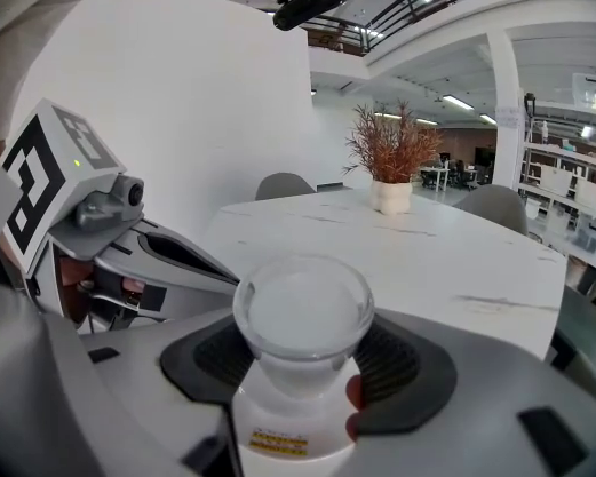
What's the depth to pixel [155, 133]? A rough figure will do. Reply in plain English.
824 mm or so.
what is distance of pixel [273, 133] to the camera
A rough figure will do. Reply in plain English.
1098 mm.
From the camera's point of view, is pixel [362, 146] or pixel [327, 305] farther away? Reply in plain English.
It's pixel [362, 146].
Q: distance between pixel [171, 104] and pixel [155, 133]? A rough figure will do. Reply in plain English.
Approximately 214 mm.
